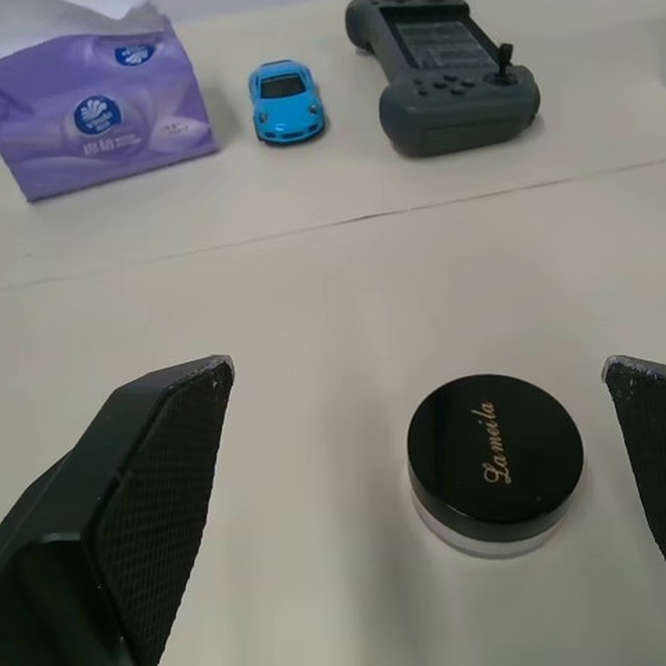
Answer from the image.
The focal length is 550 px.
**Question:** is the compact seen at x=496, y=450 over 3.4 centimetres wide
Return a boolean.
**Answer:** true

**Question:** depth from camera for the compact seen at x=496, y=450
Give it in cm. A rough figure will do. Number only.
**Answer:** 16

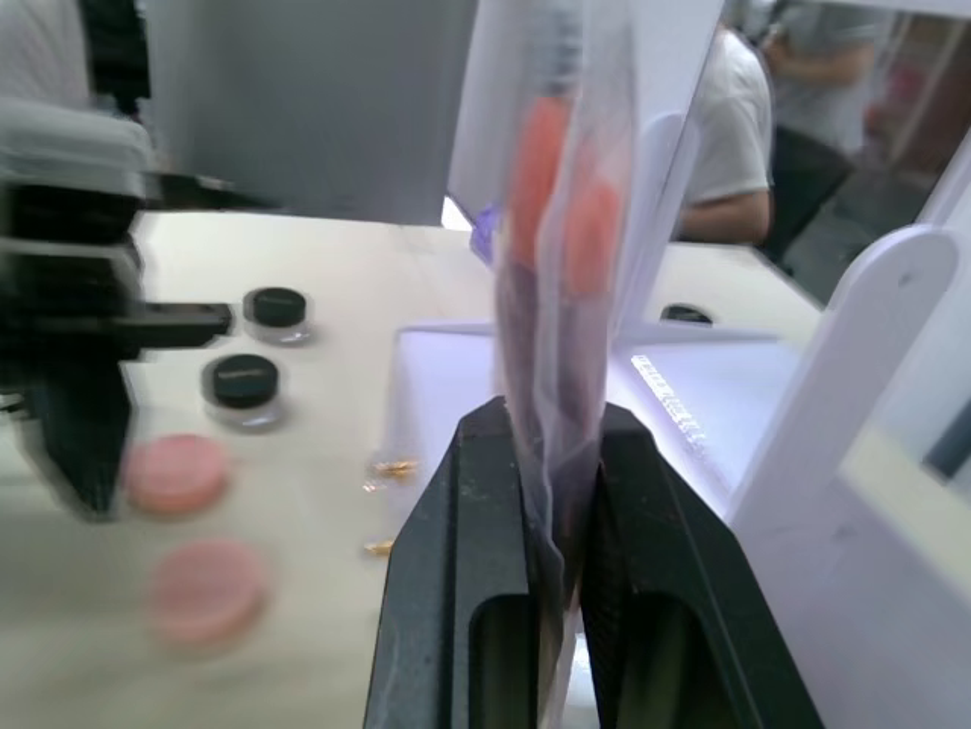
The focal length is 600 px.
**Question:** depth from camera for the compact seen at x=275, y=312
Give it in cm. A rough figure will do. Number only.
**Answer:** 50

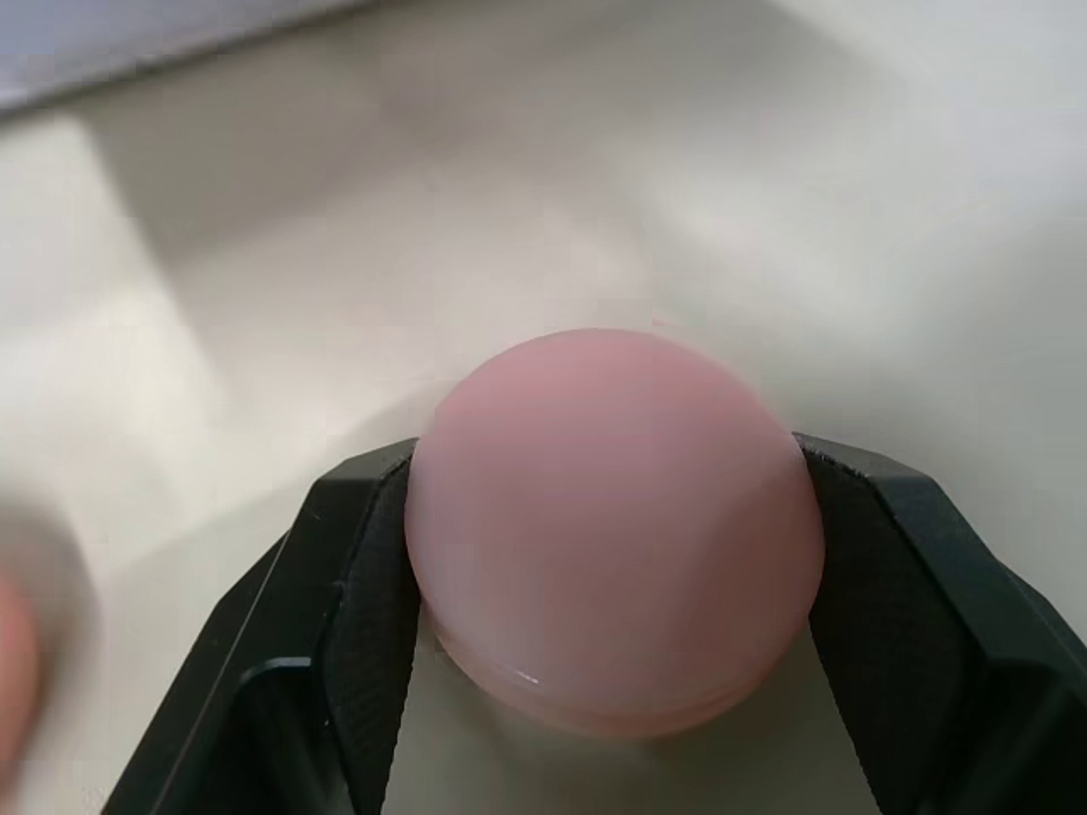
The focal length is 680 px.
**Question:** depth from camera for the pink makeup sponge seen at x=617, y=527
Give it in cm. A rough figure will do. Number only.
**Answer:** 8

